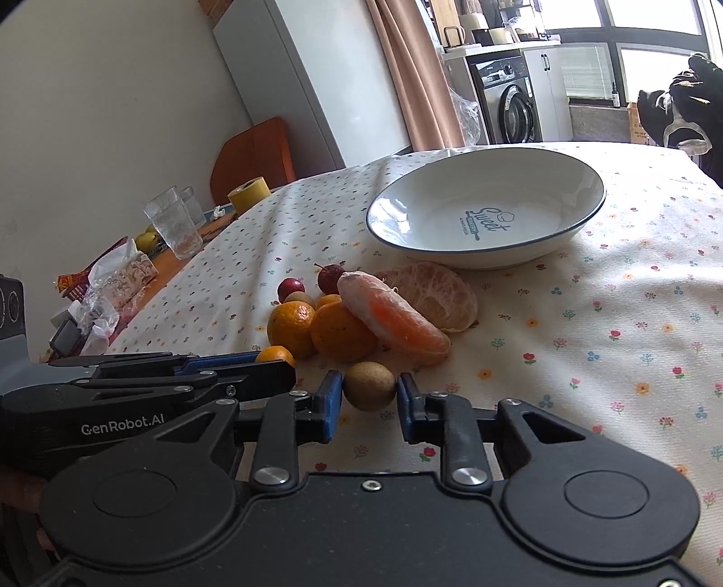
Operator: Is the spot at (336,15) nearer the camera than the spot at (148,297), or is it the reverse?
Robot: The spot at (148,297)
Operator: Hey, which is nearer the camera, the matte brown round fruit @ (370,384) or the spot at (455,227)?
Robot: The matte brown round fruit @ (370,384)
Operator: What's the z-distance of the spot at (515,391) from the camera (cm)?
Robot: 15.3 cm
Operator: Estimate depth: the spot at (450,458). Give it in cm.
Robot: 6.4 cm
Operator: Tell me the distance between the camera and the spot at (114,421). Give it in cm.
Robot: 8.3 cm
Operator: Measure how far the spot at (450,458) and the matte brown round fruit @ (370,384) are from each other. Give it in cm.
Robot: 6.7 cm
